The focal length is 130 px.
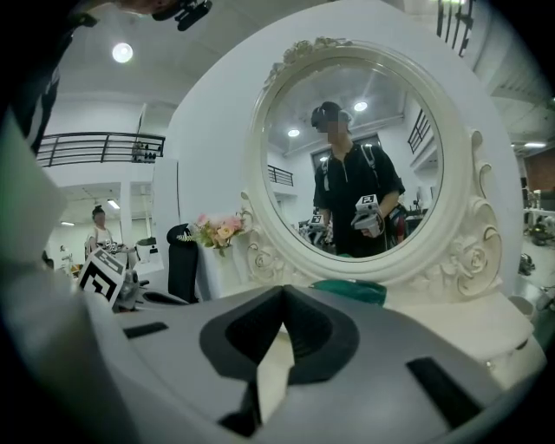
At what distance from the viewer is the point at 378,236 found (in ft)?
0.782

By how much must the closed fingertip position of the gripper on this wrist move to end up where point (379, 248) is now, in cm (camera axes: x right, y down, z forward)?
(21.6, 0.6, 13.0)

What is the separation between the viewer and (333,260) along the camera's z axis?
0.925 feet

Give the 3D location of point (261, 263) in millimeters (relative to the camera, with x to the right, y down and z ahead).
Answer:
(-57, 128, 378)

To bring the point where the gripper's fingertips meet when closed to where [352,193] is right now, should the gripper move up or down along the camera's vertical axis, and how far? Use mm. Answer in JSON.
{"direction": "up", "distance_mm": 112}

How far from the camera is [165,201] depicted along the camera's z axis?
1092 mm

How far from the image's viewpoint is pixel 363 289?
0.654 feet

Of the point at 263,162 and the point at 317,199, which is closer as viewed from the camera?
the point at 317,199

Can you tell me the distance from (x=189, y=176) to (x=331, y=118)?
1039mm

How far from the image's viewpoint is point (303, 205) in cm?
34.0

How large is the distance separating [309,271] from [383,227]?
19.4 centimetres

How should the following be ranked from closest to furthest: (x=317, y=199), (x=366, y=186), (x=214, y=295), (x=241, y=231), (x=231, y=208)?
(x=366, y=186) → (x=317, y=199) → (x=241, y=231) → (x=231, y=208) → (x=214, y=295)

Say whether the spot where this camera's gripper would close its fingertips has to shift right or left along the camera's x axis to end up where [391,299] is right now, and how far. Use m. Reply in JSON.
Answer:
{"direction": "right", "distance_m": 0.216}

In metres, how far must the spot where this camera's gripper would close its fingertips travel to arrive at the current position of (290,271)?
0.259

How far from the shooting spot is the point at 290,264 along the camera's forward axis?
13.51 inches

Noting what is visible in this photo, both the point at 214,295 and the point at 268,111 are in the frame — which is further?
the point at 214,295

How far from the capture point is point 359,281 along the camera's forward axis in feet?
0.706

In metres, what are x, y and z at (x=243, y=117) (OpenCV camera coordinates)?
(-0.144, -0.396, 0.417)

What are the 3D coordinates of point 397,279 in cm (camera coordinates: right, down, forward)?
(21.8, 11.0, 18.3)

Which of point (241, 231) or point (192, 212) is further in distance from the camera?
point (192, 212)

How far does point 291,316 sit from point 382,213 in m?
0.265

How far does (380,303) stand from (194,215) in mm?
1031

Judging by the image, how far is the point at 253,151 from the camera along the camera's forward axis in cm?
38.8

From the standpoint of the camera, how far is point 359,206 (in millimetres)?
260

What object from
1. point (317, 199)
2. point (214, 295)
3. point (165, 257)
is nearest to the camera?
point (317, 199)

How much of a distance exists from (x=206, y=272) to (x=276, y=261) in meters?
0.732

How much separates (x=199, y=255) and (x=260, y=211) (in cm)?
75.9
